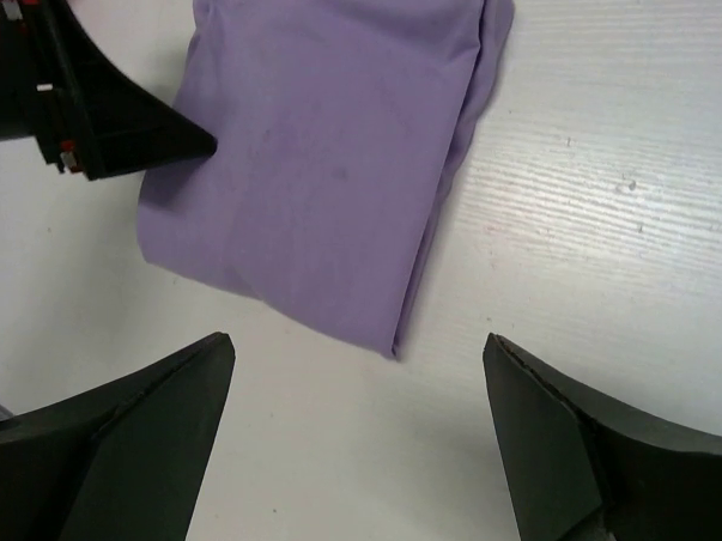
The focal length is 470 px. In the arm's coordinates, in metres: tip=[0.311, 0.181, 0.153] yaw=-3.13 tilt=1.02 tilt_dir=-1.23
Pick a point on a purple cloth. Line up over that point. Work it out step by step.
Purple cloth: pixel (341, 107)
Going straight down, the gripper lands at: (479, 335)
Gap right in the image ≈ -0.081 m
Gap up in the image ≈ 0.144 m
Image right, in the arm's axes = (cos(yaw), sin(yaw)) = (cos(-3.13), sin(-3.13)) = (-1.000, -0.012)
Image up, in the arm's axes = (-sin(yaw), cos(yaw)) = (0.012, -1.000)
Move = gap right · image right + gap up · image up = -0.081 · (-1.000, -0.012) + 0.144 · (0.012, -1.000) = (0.083, -0.143) m
Target = tip + move = (0.311, 0.181) + (0.083, -0.143) = (0.394, 0.038) m
Distance to move = √(0.083² + (-0.143)²) = 0.165 m
Lined up before moving (within 0.02 m)? 0.165 ≥ 0.02, so no
